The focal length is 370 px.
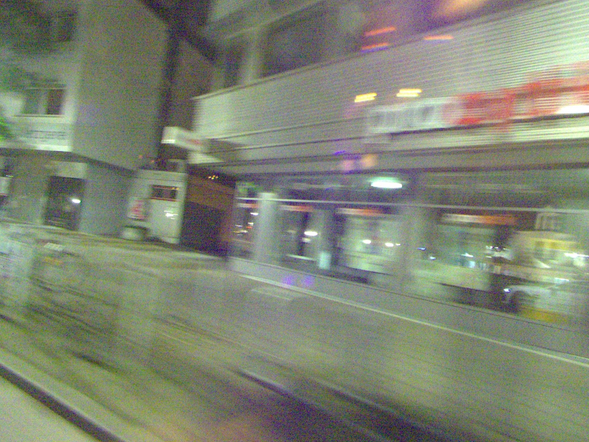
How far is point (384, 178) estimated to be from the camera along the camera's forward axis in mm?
8978

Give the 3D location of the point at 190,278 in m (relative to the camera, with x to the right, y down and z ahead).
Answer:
(-2.46, 1.32, 8.83)

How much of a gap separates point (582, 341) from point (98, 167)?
18403 millimetres

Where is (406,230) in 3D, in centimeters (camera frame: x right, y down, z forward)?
(237, 19, 763)

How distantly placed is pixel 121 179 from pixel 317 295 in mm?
13904

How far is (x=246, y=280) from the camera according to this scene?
387 inches

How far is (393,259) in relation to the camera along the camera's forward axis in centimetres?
773

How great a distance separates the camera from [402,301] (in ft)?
24.5

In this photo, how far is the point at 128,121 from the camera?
18.4 metres

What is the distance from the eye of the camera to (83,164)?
16822 millimetres

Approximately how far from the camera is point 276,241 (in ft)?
35.8

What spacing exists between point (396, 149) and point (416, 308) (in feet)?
10.2

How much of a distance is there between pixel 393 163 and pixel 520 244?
577 cm

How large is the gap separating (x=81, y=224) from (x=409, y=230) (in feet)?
49.2

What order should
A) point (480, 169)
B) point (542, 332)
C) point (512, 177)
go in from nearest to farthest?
point (512, 177), point (542, 332), point (480, 169)

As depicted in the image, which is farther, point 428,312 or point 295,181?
point 295,181

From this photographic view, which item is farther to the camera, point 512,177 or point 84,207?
point 84,207

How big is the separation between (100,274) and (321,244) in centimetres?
489

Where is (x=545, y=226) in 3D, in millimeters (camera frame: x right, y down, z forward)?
(8781, 191, 12428)

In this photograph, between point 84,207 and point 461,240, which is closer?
point 461,240

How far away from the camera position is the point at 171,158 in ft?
70.0

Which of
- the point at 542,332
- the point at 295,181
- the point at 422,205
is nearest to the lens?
the point at 542,332

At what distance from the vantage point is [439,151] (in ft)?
19.4
